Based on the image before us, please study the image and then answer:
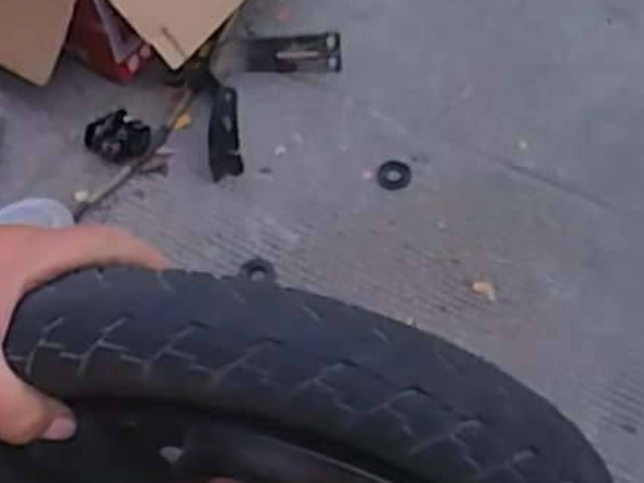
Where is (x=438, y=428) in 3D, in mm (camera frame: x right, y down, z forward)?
(43, 69, 331)

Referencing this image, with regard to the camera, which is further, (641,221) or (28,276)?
(641,221)

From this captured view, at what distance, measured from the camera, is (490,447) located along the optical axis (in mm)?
338

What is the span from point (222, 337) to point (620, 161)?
0.577 m

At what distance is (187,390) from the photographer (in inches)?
13.30

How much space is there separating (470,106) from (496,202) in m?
0.110

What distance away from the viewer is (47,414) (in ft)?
1.170

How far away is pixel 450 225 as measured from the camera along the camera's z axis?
2.560 feet

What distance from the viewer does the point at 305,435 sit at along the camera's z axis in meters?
0.347

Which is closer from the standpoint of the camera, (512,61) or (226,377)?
(226,377)

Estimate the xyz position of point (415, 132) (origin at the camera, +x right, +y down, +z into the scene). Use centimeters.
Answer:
(8.7, -10.1, 83.3)

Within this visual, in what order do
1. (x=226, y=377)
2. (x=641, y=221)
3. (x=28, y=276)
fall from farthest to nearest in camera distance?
(x=641, y=221)
(x=28, y=276)
(x=226, y=377)

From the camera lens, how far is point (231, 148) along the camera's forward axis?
781 millimetres

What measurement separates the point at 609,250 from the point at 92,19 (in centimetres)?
49.8

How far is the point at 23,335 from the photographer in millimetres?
353

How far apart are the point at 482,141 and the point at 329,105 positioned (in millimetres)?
150

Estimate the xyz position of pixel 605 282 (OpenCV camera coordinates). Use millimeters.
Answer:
(231, 33, 736)

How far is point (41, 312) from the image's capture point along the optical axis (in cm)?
35.4

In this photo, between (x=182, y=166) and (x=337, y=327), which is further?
(x=182, y=166)

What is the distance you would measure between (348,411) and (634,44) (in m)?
0.683

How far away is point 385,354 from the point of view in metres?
0.332

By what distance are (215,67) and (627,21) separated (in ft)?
1.357

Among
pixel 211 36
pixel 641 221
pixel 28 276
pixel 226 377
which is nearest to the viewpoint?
pixel 226 377
